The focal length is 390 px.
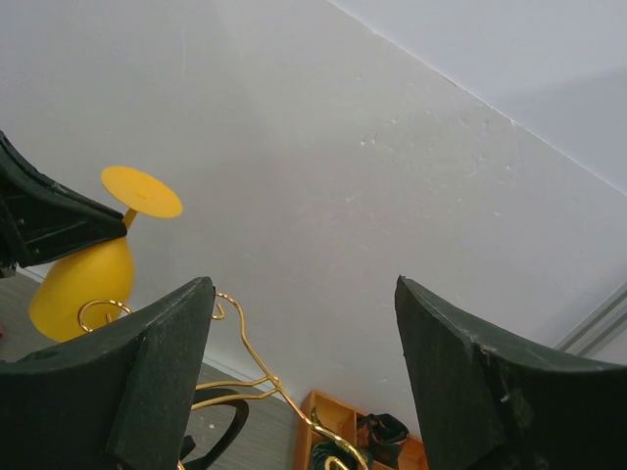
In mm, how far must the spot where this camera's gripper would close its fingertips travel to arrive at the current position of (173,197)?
269

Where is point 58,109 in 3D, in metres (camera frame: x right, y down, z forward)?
(-0.360, -0.187, 0.548)

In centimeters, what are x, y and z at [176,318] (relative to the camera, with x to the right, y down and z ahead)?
(-3.7, 2.3, 10.9)

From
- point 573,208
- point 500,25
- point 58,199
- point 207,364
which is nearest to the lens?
point 58,199

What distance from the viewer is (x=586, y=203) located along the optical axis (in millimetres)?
522

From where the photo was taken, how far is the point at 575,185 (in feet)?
1.686

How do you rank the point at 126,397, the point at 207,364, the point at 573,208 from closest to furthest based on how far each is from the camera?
the point at 126,397 < the point at 573,208 < the point at 207,364

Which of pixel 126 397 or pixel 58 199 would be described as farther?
pixel 58 199

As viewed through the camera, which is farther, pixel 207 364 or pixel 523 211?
pixel 207 364

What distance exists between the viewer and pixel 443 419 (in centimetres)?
9.7

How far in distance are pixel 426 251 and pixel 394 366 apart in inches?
8.92

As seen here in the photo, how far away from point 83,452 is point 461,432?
7.7 centimetres

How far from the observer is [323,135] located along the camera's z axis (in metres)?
0.526

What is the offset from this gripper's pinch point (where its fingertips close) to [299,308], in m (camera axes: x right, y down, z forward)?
(-0.013, 0.098, 0.493)

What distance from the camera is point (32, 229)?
0.310m

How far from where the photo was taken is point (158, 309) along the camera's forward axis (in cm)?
10.6

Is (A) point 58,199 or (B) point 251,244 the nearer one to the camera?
(A) point 58,199

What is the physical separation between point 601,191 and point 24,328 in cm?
83.7

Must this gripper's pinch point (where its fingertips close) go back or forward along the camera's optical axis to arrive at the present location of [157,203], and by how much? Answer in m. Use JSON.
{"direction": "forward", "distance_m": 0.204}

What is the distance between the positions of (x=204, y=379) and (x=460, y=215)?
0.488 m

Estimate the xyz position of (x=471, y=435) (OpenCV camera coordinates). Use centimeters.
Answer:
(3.4, 4.1, 8.0)

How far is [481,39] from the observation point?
46.1cm

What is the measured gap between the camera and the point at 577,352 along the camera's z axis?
590 mm

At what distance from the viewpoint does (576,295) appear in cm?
57.8

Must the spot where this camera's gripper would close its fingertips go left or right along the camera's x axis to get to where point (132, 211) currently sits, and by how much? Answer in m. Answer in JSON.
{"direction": "left", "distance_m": 0.158}

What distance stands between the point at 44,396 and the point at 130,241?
2.040 ft

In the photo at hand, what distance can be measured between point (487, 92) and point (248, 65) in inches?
12.13
